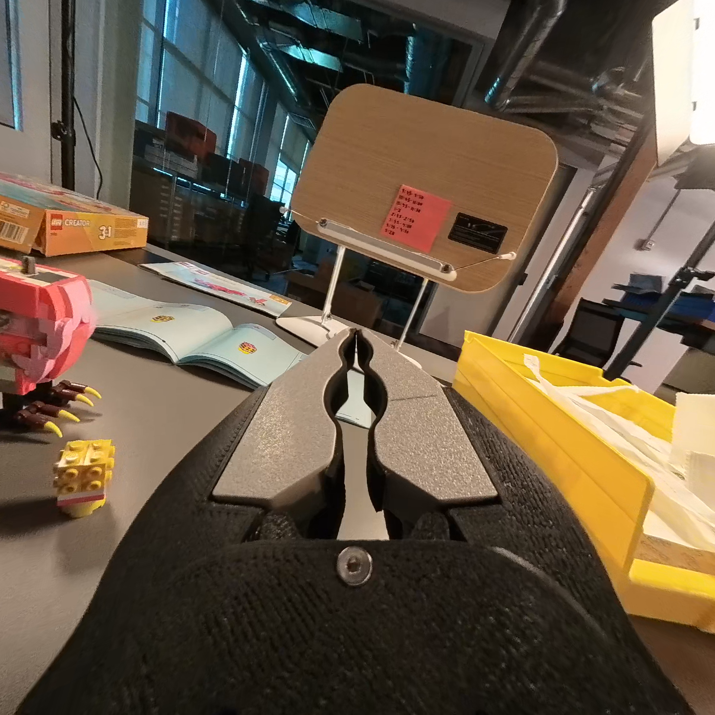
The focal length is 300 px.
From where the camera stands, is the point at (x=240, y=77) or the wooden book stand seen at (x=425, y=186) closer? The wooden book stand seen at (x=425, y=186) is closer.
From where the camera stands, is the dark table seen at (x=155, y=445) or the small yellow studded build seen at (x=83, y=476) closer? The small yellow studded build is closer.
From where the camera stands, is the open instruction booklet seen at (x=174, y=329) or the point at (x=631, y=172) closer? The open instruction booklet seen at (x=174, y=329) is closer.
